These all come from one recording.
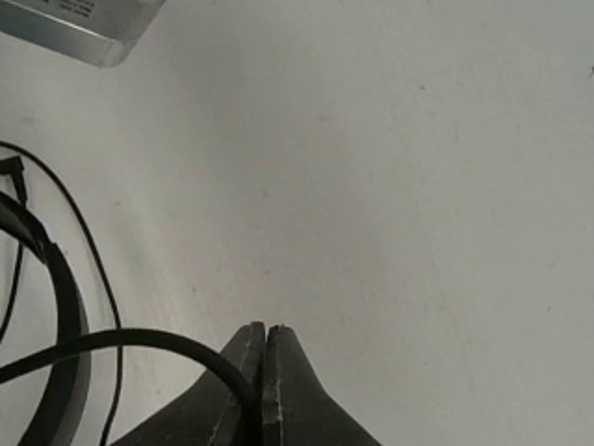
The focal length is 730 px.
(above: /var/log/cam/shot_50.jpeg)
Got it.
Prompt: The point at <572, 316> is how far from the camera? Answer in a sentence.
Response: The camera is 41.9cm from the point at <572, 316>.

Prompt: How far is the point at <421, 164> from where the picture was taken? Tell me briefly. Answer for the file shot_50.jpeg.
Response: Maybe 40.8cm.

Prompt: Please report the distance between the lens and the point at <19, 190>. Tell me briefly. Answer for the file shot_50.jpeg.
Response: 34.4cm.

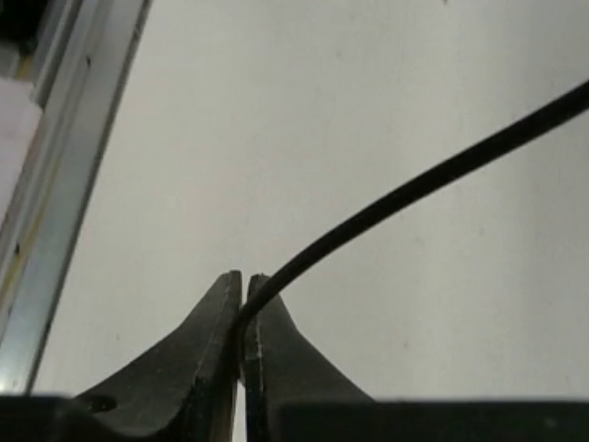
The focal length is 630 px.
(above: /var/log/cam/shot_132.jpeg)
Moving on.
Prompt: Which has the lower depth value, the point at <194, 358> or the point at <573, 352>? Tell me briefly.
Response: The point at <194, 358>, it seems.

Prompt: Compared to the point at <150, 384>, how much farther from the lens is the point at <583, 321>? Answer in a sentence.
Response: Depth difference is 32.2cm.

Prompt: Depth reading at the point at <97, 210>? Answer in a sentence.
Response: The camera is 36.7cm from the point at <97, 210>.

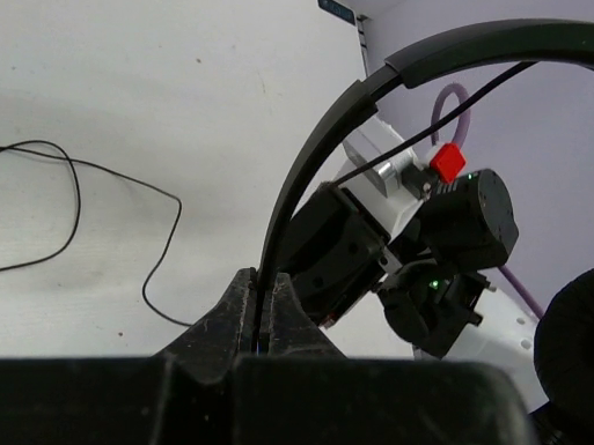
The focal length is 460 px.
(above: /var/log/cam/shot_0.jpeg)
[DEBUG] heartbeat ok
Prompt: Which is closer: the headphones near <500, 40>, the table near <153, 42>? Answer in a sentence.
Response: The headphones sit closer.

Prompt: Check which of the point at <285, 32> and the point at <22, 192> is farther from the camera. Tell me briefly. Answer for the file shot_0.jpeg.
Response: The point at <285, 32>, by depth.

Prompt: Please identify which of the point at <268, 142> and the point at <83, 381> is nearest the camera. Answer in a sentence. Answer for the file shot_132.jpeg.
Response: The point at <83, 381> is closer to the camera.

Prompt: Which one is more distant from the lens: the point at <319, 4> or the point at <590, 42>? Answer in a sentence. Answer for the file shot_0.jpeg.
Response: The point at <319, 4> is further away.

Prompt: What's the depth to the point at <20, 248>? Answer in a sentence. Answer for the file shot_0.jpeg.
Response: It's roughly 40.2cm from the lens.

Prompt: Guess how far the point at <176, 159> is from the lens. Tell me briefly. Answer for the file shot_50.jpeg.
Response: 37.1cm.

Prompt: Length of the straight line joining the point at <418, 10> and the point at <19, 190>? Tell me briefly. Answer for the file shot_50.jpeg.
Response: Around 24.0cm.

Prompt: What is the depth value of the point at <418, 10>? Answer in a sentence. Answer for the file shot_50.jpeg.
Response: Its depth is about 42.3cm.

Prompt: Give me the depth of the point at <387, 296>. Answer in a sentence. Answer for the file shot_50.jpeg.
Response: I'd say 39.0cm.

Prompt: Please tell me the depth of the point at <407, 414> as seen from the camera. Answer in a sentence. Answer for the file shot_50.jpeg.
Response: Its depth is about 38.2cm.

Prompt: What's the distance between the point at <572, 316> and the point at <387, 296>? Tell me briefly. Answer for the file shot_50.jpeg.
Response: About 11.6cm apart.

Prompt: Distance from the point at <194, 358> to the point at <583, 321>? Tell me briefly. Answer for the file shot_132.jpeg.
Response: Best guess: 37.1cm.

